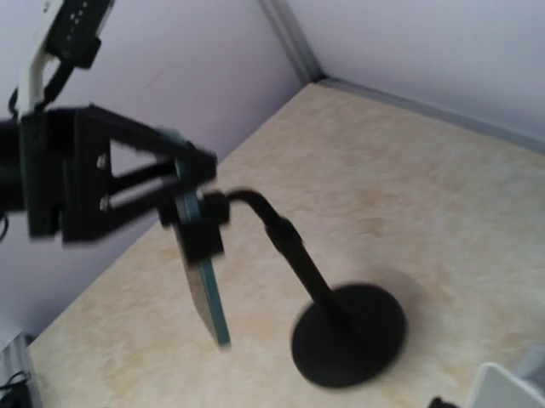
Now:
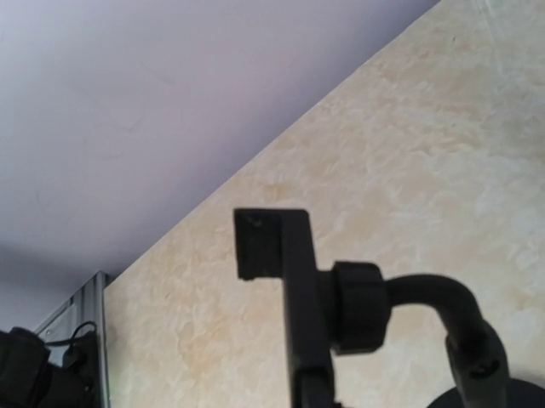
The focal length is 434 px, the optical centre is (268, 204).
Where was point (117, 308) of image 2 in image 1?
[43, 360]
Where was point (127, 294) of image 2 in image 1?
[50, 347]
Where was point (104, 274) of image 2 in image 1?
[25, 335]
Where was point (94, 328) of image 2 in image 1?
[24, 378]
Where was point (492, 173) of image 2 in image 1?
[318, 228]
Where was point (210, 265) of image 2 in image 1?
[121, 314]
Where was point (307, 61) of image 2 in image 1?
hidden
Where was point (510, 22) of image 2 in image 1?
[334, 120]
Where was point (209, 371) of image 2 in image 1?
[131, 390]
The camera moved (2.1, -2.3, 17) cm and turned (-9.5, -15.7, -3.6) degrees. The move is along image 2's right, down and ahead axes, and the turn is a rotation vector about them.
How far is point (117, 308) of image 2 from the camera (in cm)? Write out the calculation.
In image 1: (43, 360)
Lens distortion: too large to triangulate
Estimated depth ~ 57.3 cm
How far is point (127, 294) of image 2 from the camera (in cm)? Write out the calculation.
In image 1: (50, 347)
Lens distortion: too large to triangulate
Estimated depth ~ 58.0 cm
